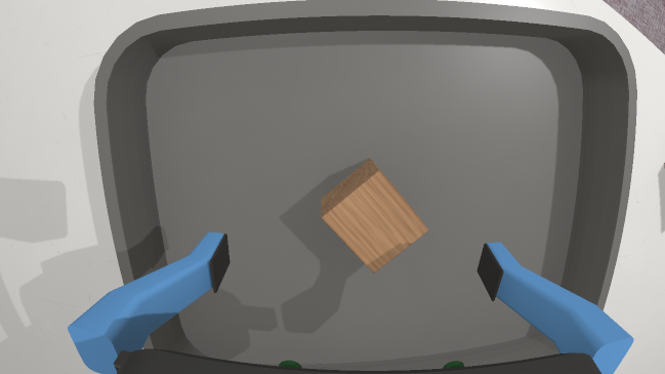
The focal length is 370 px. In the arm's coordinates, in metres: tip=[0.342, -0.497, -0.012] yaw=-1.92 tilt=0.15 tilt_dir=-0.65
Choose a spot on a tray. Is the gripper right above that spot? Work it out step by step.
Tray: at (338, 99)
Going straight down, the gripper lands at: (350, 225)
Error right in the picture ≈ -0.006 m
Error up in the picture ≈ 0.055 m
Picture right, in the arm's axes = (cos(yaw), sin(yaw)) = (cos(-1.92), sin(-1.92)) = (-0.342, -0.940)
Picture up, in the arm's axes = (-sin(yaw), cos(yaw)) = (0.940, -0.342)
Move = error right × picture right + error up × picture up = -0.006 × (-0.342, -0.940) + 0.055 × (0.940, -0.342) = (0.054, -0.013) m
Goal = tip + move = (0.342, -0.497) + (0.054, -0.013) = (0.396, -0.510) m
Distance to move = √(0.054² + (-0.013)²) = 0.056 m
Lined up (within 0.02 m)? 0.056 ≥ 0.02, so no
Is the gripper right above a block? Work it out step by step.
Block: at (371, 216)
Going straight down, the gripper lands at: (350, 225)
Error right in the picture ≈ 0.010 m
Error up in the picture ≈ 0.005 m
Picture right, in the arm's axes = (cos(yaw), sin(yaw)) = (cos(-1.92), sin(-1.92)) = (-0.342, -0.940)
Picture up, in the arm's axes = (-sin(yaw), cos(yaw)) = (0.940, -0.342)
Move = error right × picture right + error up × picture up = 0.010 × (-0.342, -0.940) + 0.005 × (0.940, -0.342) = (0.001, -0.011) m
Goal = tip + move = (0.342, -0.497) + (0.001, -0.011) = (0.343, -0.508) m
Distance to move = √(0.001² + (-0.011)²) = 0.011 m
Lined up (within 0.02 m)? 0.011 < 0.02, so yes
